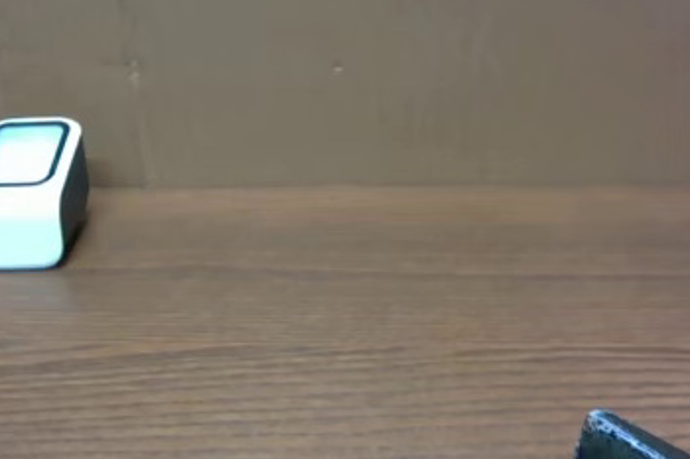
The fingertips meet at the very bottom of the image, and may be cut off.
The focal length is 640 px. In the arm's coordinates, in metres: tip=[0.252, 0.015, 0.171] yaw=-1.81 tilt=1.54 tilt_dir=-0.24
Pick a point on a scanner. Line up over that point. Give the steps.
Scanner: at (18, 197)
Going straight down, the gripper lands: below the image
Offset right in the image: about -0.195 m
Offset up in the image: about 0.379 m
Image right, in the arm's axes = (cos(yaw), sin(yaw)) = (cos(-1.81), sin(-1.81)) = (-0.237, -0.972)
Image up, in the arm's axes = (-sin(yaw), cos(yaw)) = (0.972, -0.237)
Move = offset right * image right + offset up * image up = -0.195 * (-0.237, -0.972) + 0.379 * (0.972, -0.237) = (0.415, 0.100) m
New position = tip + move = (0.252, 0.015) + (0.415, 0.100) = (0.667, 0.115) m
Distance to move = sqrt(0.415^2 + 0.100^2) = 0.427 m
Lined up already (within 0.02 m)? 0.427 >= 0.02, so no
